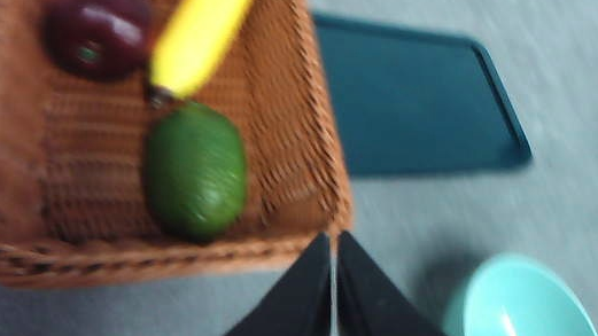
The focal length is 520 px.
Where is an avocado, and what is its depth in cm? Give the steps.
Location: (195, 171)
Endpoints: (144, 172), (246, 172)
Apparent size = 246 − 144 = 102 px
Real size ≈ 5.6 cm
Distance from the camera = focal length × real size / apparent size = 520 × 5.6 / 102 = 28.5 cm
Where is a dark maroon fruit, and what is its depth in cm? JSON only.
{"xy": [99, 24], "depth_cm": 29.4}
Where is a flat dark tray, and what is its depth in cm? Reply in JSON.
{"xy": [418, 100], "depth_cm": 48.6}
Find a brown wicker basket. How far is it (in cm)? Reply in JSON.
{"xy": [304, 122], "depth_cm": 34.4}
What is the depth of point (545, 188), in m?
0.512
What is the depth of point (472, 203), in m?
0.454
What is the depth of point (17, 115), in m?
0.276
